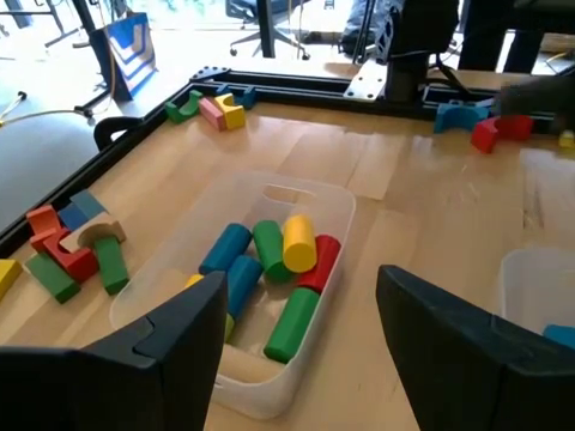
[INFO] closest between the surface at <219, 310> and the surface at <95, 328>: the surface at <219, 310>
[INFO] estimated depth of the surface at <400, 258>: 15.5 inches
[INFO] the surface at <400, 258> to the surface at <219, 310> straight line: 13.0 inches
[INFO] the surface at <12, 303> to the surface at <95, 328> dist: 4.3 inches
